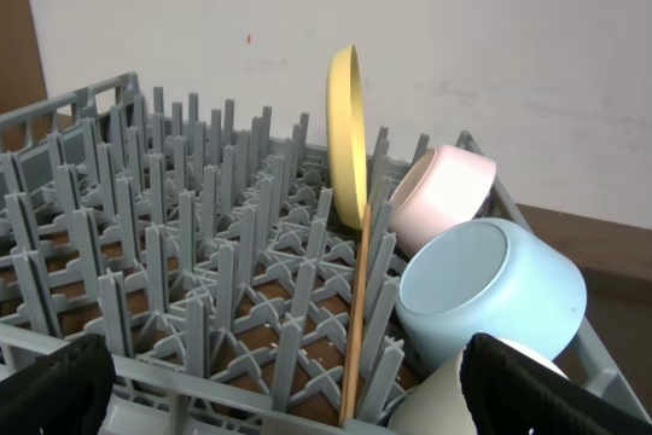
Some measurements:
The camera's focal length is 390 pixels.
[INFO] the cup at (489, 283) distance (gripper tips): 7.0 inches
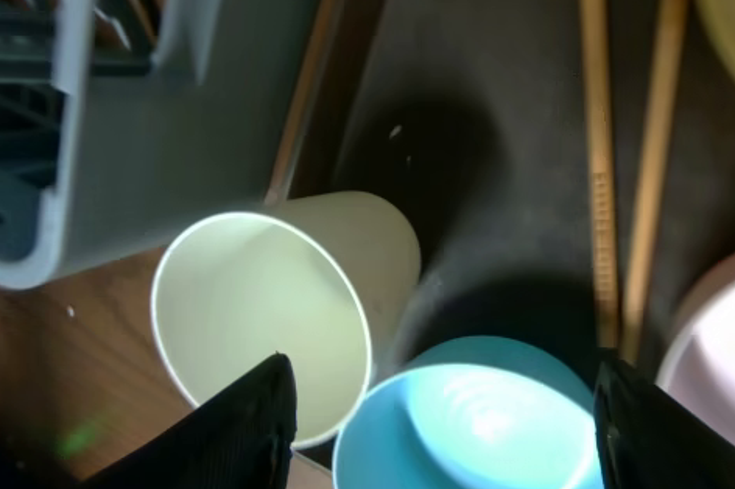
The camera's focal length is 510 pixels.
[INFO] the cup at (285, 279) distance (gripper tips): 4.9 inches
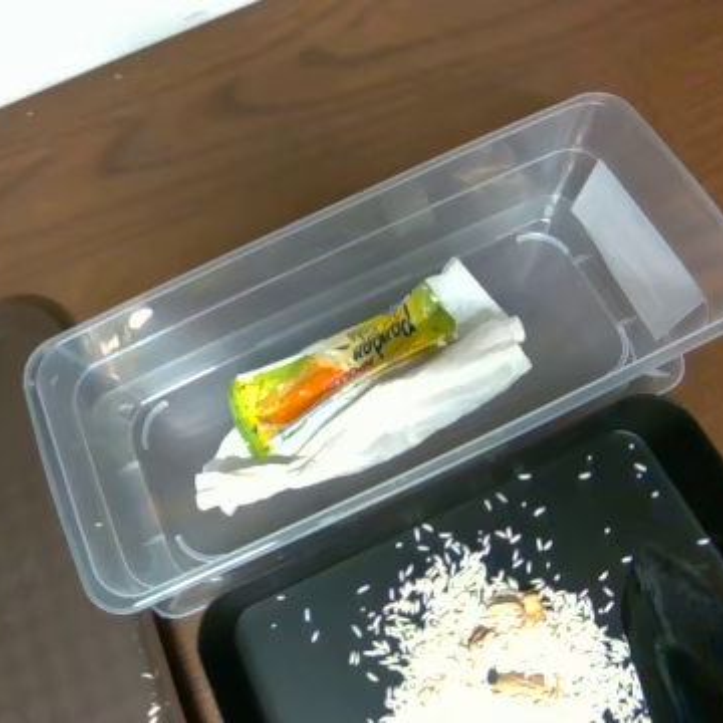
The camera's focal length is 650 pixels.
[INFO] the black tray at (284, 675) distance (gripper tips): 11.0 inches
